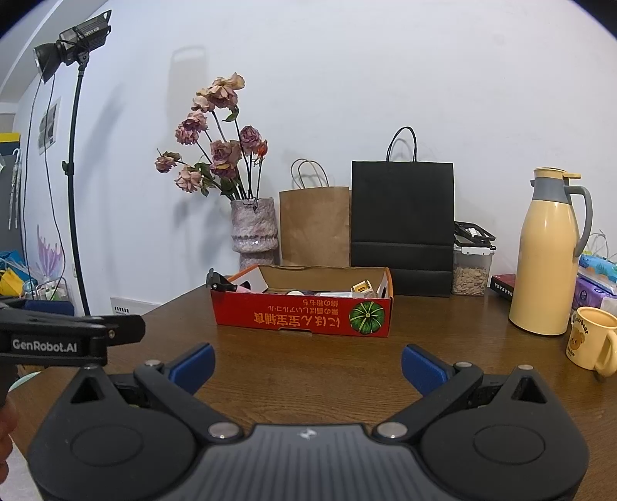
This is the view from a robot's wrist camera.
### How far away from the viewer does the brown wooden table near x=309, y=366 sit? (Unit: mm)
385mm, roughly.

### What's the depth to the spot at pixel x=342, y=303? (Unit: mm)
It's 457mm away.

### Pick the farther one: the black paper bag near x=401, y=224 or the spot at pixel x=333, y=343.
I think the black paper bag near x=401, y=224.

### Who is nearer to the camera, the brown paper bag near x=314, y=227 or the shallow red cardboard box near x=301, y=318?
Going with the shallow red cardboard box.

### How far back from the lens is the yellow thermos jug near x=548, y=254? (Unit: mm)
It's roughly 371mm from the lens.

